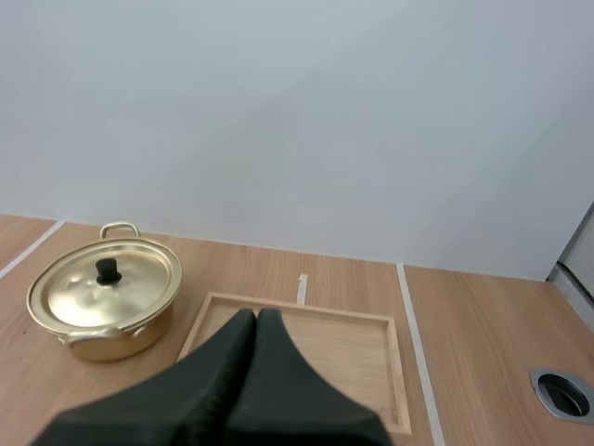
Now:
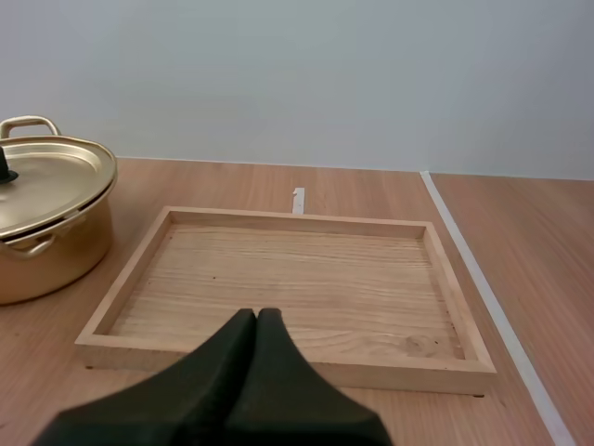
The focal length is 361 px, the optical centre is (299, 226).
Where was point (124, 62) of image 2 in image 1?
[183, 176]
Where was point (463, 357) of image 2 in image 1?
[396, 422]
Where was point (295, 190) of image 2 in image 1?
[300, 277]
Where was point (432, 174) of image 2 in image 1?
[405, 266]
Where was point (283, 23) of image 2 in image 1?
[300, 162]
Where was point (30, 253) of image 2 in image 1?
[133, 336]
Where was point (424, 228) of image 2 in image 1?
[387, 322]
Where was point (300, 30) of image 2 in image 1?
[311, 167]
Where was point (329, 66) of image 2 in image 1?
[331, 190]
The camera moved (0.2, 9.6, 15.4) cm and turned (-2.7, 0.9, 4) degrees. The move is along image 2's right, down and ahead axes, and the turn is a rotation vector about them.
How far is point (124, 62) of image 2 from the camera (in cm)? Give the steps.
Same point in image 1: (183, 176)
Lens distortion: small
Without the rotation = (183, 176) rotated by (2.7, -0.9, -4) degrees = (172, 167)
Disparity in y = 167 - 62 = 105 px
Pixels from centre = 167 - 226 = -59 px
Depth = (focal length * move down - pixels from centre * move ahead) / disparity = (361 * 9.6 - (-59) * 15.4) / 105 = (3465.6 - (-908.6)) / 105 = 4374.2 / 105 = 41.7 cm
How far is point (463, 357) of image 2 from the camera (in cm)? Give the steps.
Same point in image 1: (396, 422)
Lens distortion: small
Without the rotation = (396, 422) rotated by (2.7, -0.9, -4) degrees = (400, 393)
Disparity in x = 400 - 463 = -63 px
Pixels from centre = 400 - 299 = 101 px
Depth = (focal length * move right - pixels from centre * move ahead) / disparity = (361 * 0.2 - 101 * 15.4) / (-63) = (72.2 - 1555.4) / (-63) = -1483.2 / (-63) = 23.5 cm
